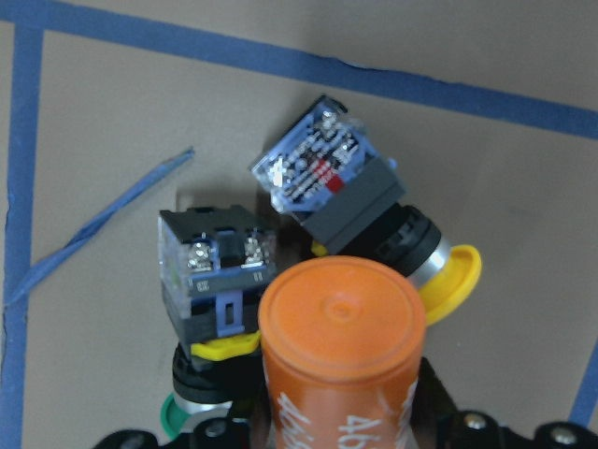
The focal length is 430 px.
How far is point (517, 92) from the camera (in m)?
0.16
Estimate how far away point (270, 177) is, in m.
0.13
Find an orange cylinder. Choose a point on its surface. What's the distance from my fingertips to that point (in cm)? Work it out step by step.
Where the fingertips would meet: pixel (335, 381), depth ≈ 16.0 cm
Orange cylinder: pixel (343, 318), depth ≈ 10.3 cm
Forward = object depth − fingertip depth = 10.3 − 16.0 = -5.7 cm
Right of the fingertips ≈ -0.2 cm
Down from the fingertips ≈ -3.5 cm
Distance = √(forward² + right² + down²) = √((-5.7)² + (-0.2)² + (-3.5)²) = 6.7 cm
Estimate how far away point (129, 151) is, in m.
0.16
